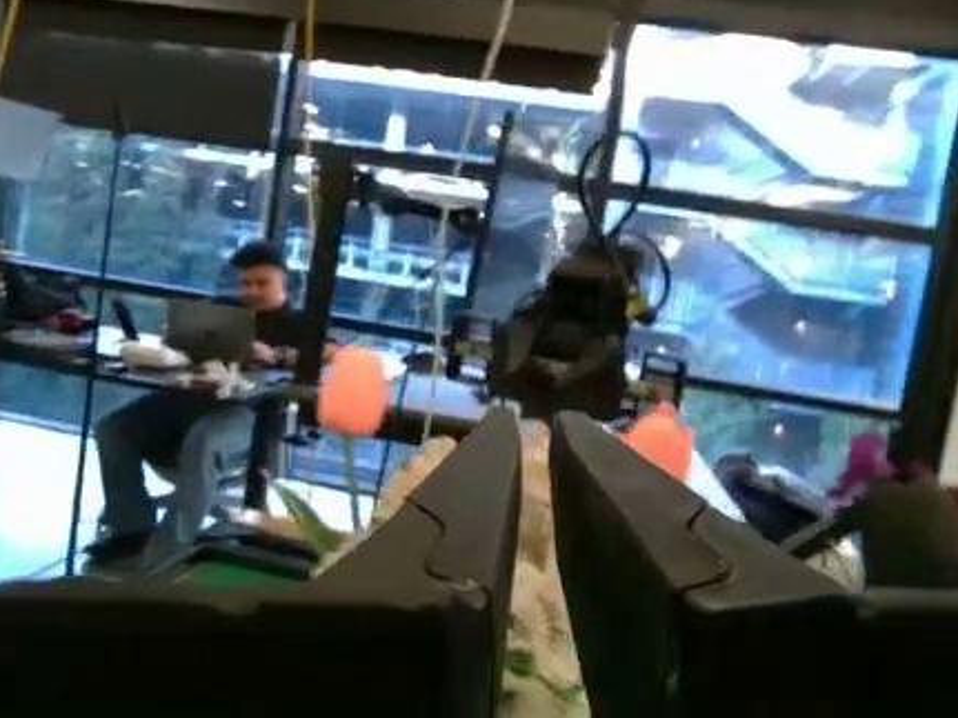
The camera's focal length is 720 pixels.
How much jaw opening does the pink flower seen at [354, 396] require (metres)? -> I'd put it at 0.033 metres.
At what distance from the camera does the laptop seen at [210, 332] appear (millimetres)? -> Somewhere near 2496 millimetres.
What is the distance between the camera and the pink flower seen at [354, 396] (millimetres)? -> Depth: 360 millimetres.
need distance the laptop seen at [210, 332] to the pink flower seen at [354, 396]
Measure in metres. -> My estimate is 2.294 metres.
